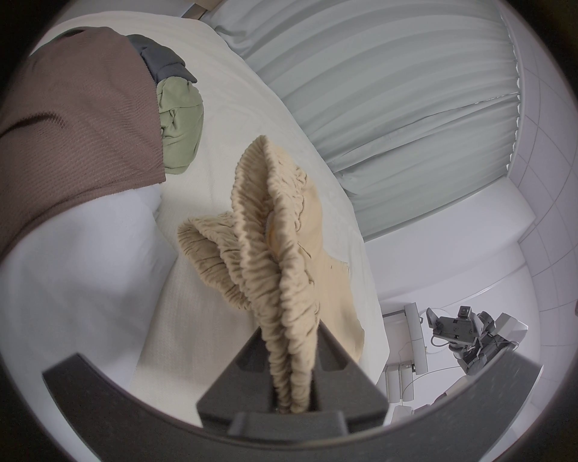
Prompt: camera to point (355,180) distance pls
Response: ~134.9 cm

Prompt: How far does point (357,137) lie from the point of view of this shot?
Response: ~106.0 cm

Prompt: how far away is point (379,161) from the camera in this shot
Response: ~117.6 cm

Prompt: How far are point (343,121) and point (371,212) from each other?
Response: ~108.9 cm

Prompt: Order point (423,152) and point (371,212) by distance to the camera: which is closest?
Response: point (423,152)

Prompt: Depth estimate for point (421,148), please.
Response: ~99.8 cm

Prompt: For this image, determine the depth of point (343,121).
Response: ~95.0 cm

